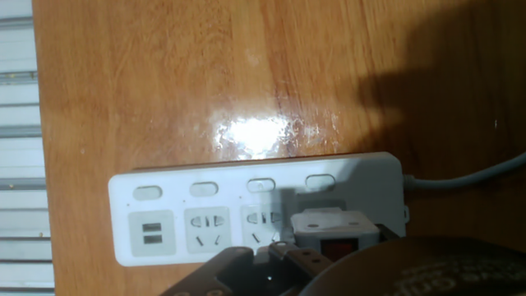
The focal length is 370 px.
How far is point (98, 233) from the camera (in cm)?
31.4
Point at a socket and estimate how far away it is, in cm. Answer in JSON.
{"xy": [207, 220], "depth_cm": 27.1}
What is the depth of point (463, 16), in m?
0.28
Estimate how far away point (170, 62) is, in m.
0.30
